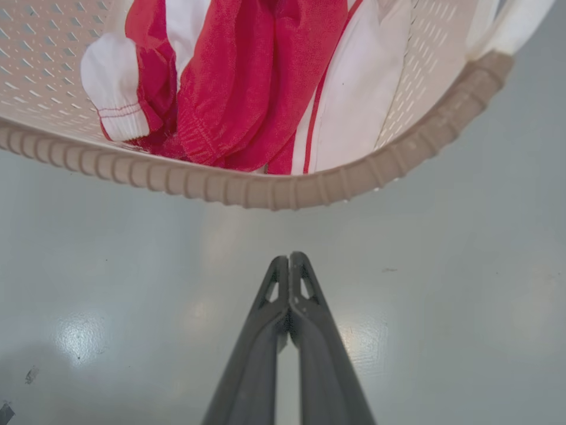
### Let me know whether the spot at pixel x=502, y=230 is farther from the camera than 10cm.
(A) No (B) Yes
(B)

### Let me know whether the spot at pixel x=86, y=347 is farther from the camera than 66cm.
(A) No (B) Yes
(A)

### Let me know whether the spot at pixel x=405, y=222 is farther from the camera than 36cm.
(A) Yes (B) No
(B)

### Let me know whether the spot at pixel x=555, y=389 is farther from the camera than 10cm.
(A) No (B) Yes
(B)

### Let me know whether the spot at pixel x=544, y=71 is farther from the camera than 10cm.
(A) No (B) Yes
(B)

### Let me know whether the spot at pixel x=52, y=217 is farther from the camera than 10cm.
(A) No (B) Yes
(B)

